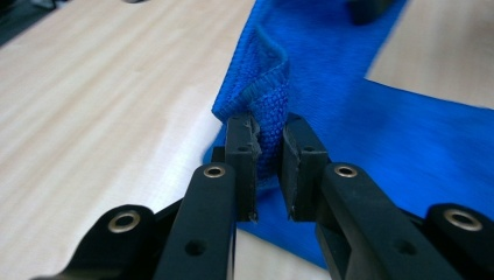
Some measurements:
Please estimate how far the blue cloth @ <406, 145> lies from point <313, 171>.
0.144 m

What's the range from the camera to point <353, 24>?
0.125 m

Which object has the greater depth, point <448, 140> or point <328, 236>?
point <448, 140>

